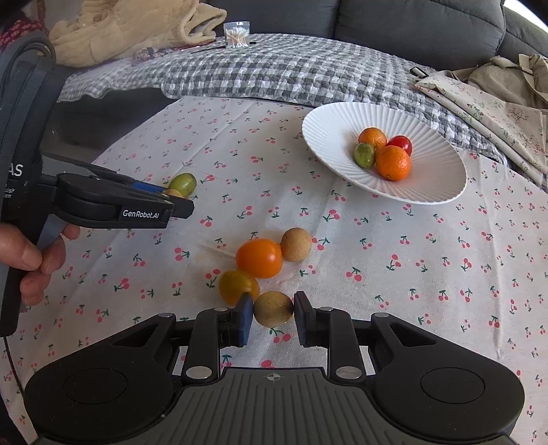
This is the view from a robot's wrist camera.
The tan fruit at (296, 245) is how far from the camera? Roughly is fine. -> Maybe 21 cm.
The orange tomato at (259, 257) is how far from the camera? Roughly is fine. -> Maybe 20 cm.
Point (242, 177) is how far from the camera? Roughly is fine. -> Maybe 30 cm.
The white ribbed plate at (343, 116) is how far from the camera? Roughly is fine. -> Maybe 32 cm.
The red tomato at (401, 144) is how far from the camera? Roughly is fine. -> Maybe 28 cm.
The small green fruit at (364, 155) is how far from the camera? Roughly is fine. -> Maybe 28 cm.
